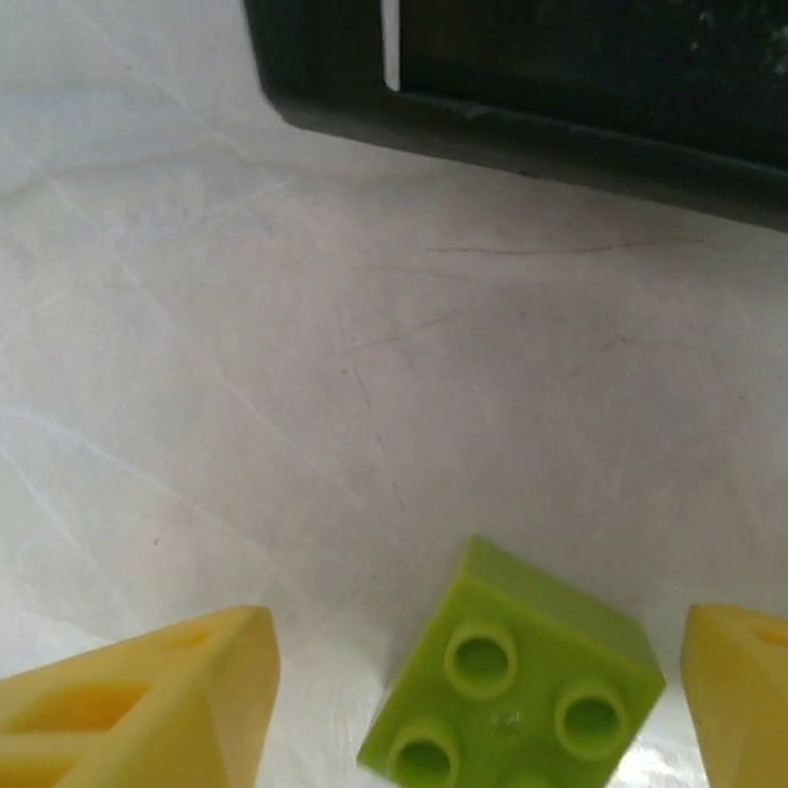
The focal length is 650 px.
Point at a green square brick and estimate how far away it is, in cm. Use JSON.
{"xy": [527, 685], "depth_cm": 8.5}
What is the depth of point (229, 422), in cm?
10.6
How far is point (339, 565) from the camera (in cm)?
10.6
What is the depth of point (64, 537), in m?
0.11
